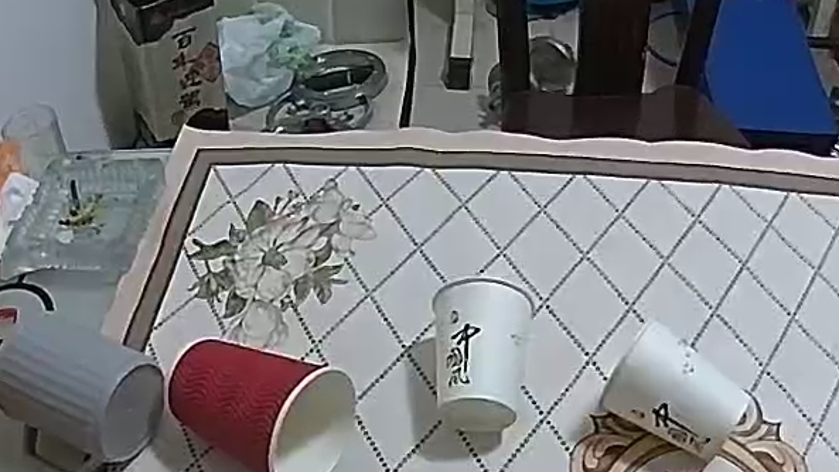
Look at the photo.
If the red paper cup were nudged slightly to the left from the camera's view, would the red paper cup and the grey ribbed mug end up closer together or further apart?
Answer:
closer together
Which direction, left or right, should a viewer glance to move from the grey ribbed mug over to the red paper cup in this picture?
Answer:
right
